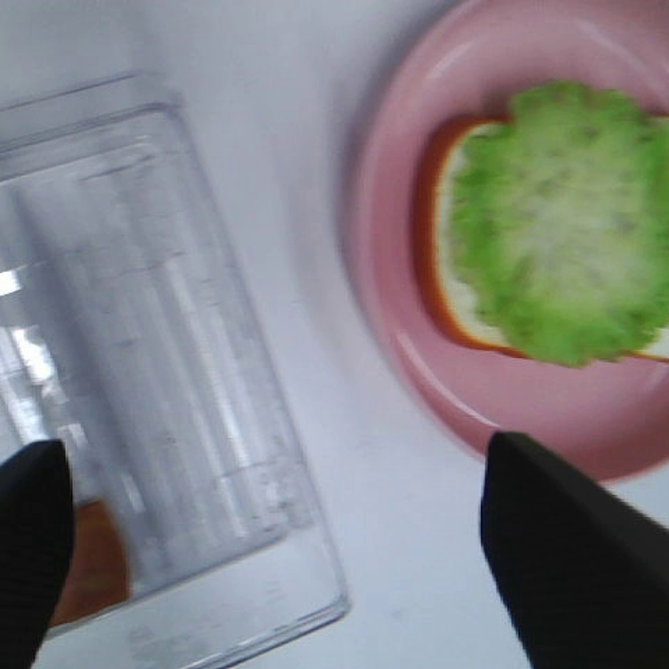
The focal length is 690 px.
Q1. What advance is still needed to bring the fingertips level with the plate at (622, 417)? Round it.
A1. Approximately 0.18 m.

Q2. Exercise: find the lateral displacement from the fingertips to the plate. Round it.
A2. Right: 0.16 m.

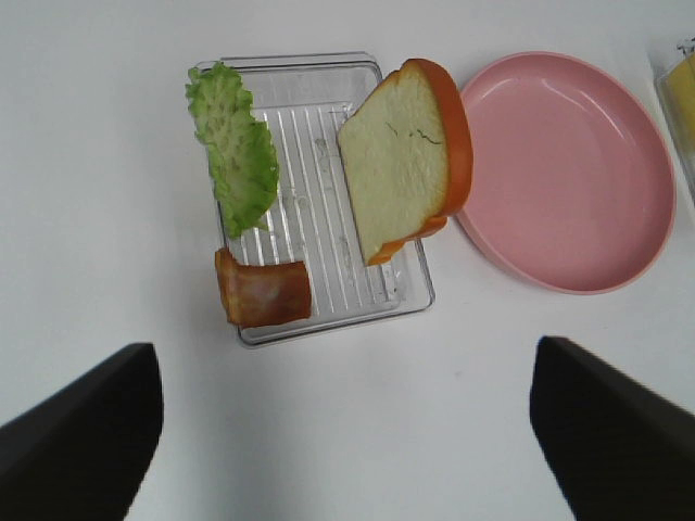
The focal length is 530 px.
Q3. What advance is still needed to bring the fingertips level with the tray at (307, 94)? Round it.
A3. Approximately 0.34 m.

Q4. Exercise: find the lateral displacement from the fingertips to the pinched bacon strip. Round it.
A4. Left: 0.05 m.

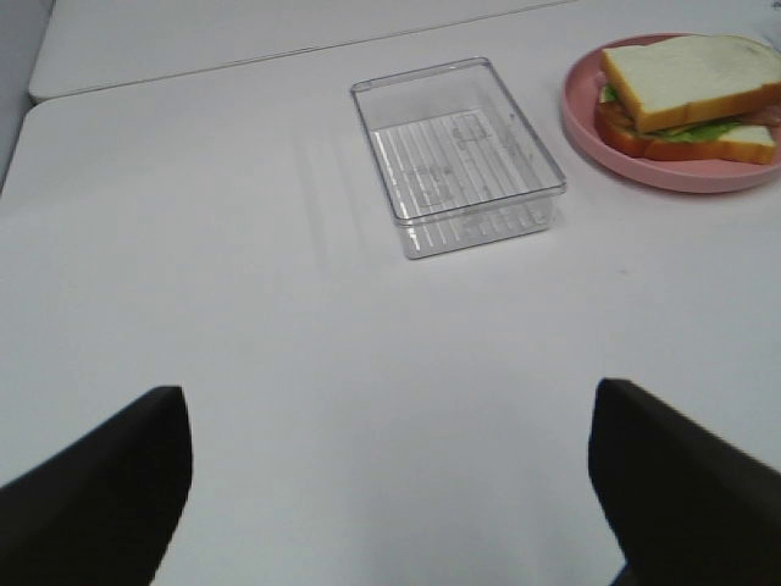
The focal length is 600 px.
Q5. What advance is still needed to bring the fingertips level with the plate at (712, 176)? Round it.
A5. Approximately 0.36 m.

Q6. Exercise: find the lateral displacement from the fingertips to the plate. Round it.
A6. Right: 0.26 m.

